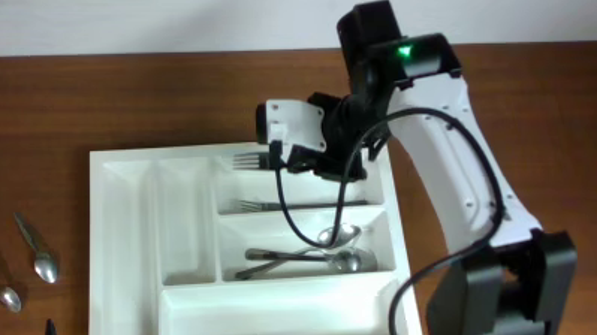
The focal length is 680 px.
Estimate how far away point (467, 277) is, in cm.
51.9
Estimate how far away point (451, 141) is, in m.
0.583
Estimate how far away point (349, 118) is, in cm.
74.3
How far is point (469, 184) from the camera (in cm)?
56.3
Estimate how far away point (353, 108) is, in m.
0.735
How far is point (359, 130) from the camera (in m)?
0.741
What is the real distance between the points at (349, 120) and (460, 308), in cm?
27.9
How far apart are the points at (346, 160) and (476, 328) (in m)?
0.304
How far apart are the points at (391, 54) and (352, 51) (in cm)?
10.2
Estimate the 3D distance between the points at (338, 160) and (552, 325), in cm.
31.2
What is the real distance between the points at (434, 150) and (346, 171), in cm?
20.7
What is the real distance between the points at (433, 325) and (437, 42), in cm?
26.4
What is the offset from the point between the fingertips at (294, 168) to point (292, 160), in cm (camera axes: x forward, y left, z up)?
-2.5, 0.5, 0.6
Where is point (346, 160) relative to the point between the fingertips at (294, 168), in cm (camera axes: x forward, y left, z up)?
-8.9, -5.2, -0.2
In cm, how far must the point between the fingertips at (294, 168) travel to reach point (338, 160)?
10.3
